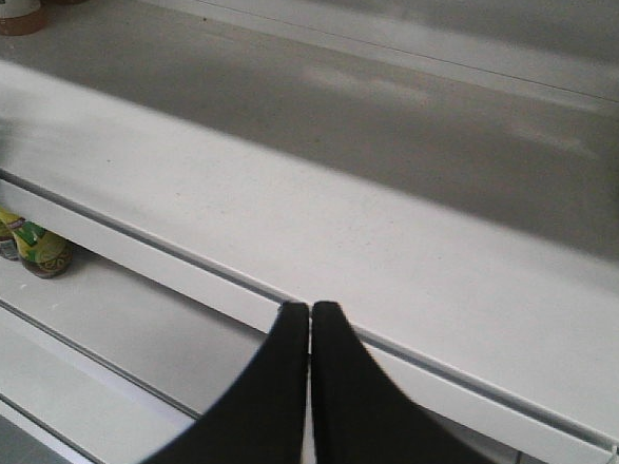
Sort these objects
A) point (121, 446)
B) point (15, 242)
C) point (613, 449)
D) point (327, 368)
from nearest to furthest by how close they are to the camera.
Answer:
point (327, 368) → point (613, 449) → point (121, 446) → point (15, 242)

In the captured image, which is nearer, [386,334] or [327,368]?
[327,368]

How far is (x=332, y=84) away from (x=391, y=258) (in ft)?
0.851

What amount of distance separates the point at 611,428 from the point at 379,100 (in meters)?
0.361

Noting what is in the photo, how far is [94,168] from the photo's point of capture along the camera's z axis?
17.70 inches

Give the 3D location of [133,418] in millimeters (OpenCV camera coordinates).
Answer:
(-220, 233, 668)

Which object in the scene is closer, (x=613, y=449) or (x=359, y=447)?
(x=359, y=447)

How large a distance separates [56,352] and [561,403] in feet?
2.021

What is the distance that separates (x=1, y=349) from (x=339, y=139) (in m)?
0.594

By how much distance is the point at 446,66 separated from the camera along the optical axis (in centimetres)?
55.9

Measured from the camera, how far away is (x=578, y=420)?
11.55 inches

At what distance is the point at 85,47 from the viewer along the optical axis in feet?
2.003

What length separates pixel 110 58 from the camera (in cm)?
59.4

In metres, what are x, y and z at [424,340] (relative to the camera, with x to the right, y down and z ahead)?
(0.072, 0.068, 0.329)

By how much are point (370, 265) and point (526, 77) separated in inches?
11.64

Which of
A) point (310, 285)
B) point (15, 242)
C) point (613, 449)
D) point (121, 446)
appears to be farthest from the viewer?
point (15, 242)

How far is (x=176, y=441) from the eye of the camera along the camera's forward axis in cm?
6.6

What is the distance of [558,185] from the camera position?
1.458ft

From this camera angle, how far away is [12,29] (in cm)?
62.4

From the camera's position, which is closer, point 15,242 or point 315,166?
point 315,166

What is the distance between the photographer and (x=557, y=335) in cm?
33.4

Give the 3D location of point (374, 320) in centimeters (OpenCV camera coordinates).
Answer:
(4.2, 5.7, 34.0)

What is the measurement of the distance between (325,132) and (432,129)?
105 mm
